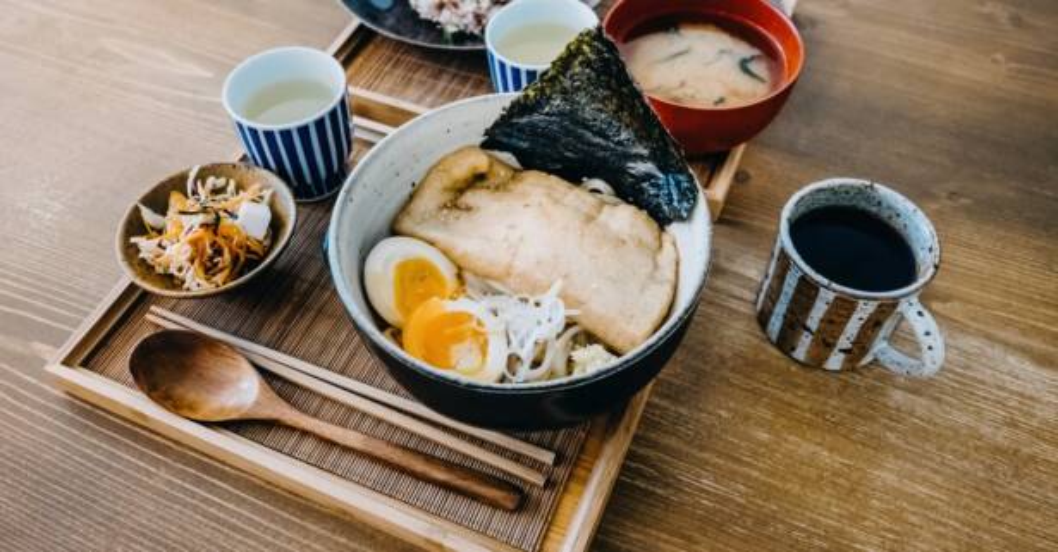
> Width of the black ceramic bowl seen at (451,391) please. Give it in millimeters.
Roughly 164 mm
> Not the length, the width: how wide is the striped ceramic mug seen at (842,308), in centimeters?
Roughly 8.9 cm
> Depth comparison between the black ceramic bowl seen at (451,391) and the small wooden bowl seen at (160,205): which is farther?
The small wooden bowl
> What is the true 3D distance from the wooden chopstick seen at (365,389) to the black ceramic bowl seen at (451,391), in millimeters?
Roughly 98 mm
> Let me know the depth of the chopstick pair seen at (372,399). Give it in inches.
Roughly 22.6 in
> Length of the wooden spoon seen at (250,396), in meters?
Roughly 0.209 m
